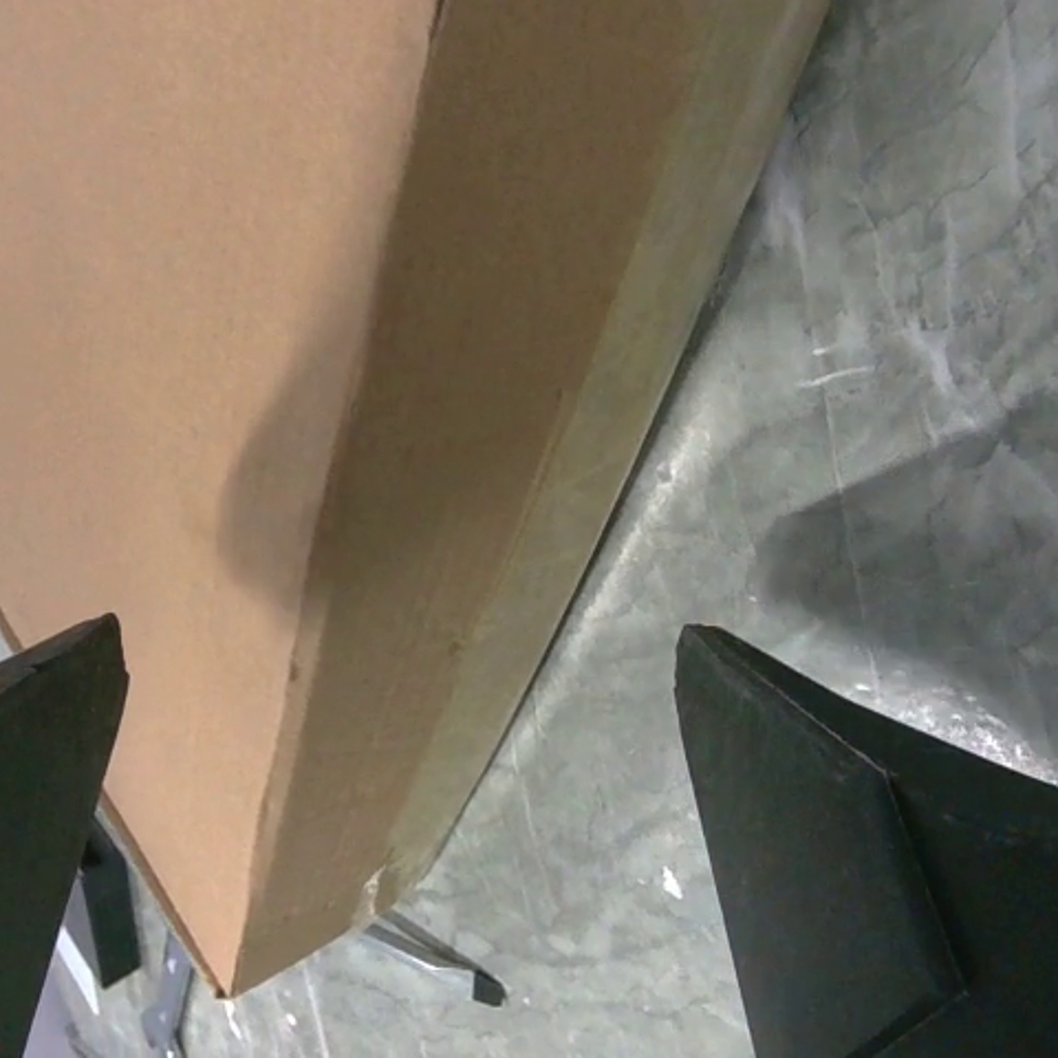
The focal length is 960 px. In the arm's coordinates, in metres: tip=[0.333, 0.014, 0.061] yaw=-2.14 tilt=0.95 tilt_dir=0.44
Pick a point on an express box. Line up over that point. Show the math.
Express box: pixel (217, 331)
Where the gripper would land: (517, 595)
Error right in the image: about -0.025 m
Error up in the image: about 0.047 m
Image right, in the arm's axes = (cos(yaw), sin(yaw)) = (cos(-2.14), sin(-2.14)) = (-0.539, -0.842)
Image up, in the arm's axes = (-sin(yaw), cos(yaw)) = (0.842, -0.539)
Move = error right * image right + error up * image up = -0.025 * (-0.539, -0.842) + 0.047 * (0.842, -0.539) = (0.053, -0.004) m
New position = tip + move = (0.333, 0.014) + (0.053, -0.004) = (0.386, 0.010) m
Length of the move = sqrt(0.053^2 + (-0.004)^2) = 0.053 m
Lined up to begin with (within 0.02 m)? 0.053 >= 0.02, so no
